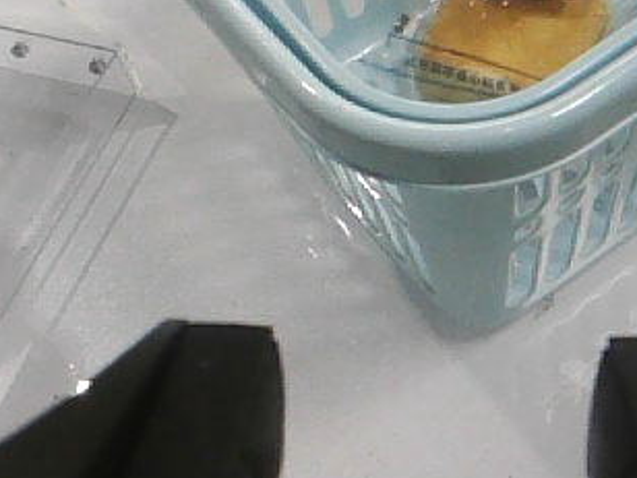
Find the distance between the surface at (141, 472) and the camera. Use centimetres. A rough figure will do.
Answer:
around 9 centimetres
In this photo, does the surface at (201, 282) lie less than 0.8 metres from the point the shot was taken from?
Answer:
yes
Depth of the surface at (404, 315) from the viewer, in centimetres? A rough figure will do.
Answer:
around 44 centimetres
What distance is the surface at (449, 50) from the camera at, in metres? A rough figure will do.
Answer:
around 0.44 metres
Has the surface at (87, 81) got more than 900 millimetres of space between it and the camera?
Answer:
no
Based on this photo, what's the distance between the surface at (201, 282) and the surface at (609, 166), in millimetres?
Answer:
around 201 millimetres
